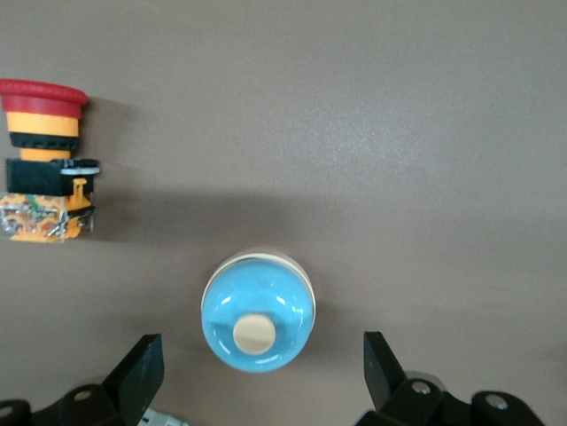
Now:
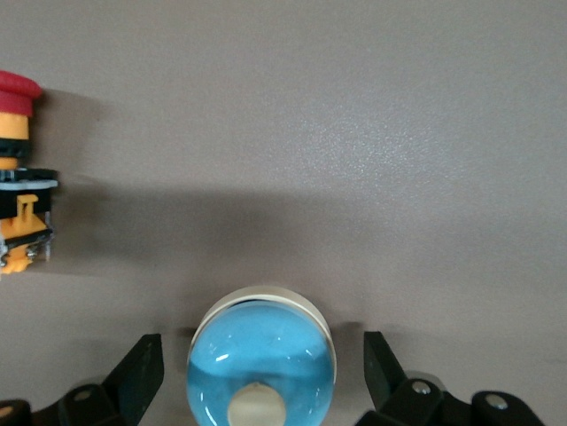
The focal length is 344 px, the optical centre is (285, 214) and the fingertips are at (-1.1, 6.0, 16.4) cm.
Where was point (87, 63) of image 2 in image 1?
[120, 76]
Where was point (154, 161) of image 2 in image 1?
[173, 152]
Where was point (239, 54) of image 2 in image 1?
[239, 68]
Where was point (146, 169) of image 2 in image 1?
[167, 159]
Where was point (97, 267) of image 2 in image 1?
[129, 236]
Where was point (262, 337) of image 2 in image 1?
[259, 281]
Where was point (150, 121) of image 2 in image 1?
[170, 121]
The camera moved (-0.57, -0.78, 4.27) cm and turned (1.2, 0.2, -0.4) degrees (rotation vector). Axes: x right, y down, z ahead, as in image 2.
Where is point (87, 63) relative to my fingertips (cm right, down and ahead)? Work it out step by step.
Same point in image 1: (120, 76)
Lens distortion: small
Corrected for the turn = (120, 76) rotated by (-1.2, -0.2, 0.4) degrees = (121, 83)
Shift in x = 121 − 87 = 34 px
Pixels from centre = 121 − 285 = -164 px
Depth = (focal length × move right − pixels from centre × move ahead) ÷ shift = (344 × (-0.57) − (-164) × 4.27) ÷ 34 = (-196.08 − (-700.28)) ÷ 34 = 504.2 ÷ 34 = 14.8 cm
Right of the camera = (x − centre x) × depth ÷ focal length = (87 − 285) × 14.8 ÷ 344 = -8.5 cm
Down from the camera = (y − centre y) × depth ÷ focal length = (63 − 214) × 14.8 ÷ 344 = -6.5 cm
Offset = (right, down, depth) − fingertips = (-8.5, -6.5, 14.8) − (-1.1, 6.0, 16.4) = (-7.4, -12.5, -1.6) cm
Between the fingers? no
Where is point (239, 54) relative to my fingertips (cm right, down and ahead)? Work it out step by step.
Same point in image 1: (239, 68)
Lens distortion: small
Corrected for the turn = (239, 68) rotated by (-1.2, -0.2, 0.4) degrees = (239, 76)
Shift in y = 76 − 54 = 22 px
Pixels from centre = 76 − 214 = -138 px
Depth = (focal length × move down − pixels from centre × move ahead) ÷ shift = (344 × (-0.78) − (-138) × 4.27) ÷ 22 = (-268.32 − (-589.26)) ÷ 22 = 320.94 ÷ 22 = 14.6 cm
Right of the camera = (x − centre x) × depth ÷ focal length = (239 − 285) × 14.6 ÷ 344 = -2.0 cm
Down from the camera = (y − centre y) × depth ÷ focal length = (54 − 214) × 14.6 ÷ 344 = -6.8 cm
Offset = (right, down, depth) − fingertips = (-2.0, -6.8, 14.6) − (-1.1, 6.0, 16.4) = (-0.9, -12.8, -1.8) cm
Between the fingers? no
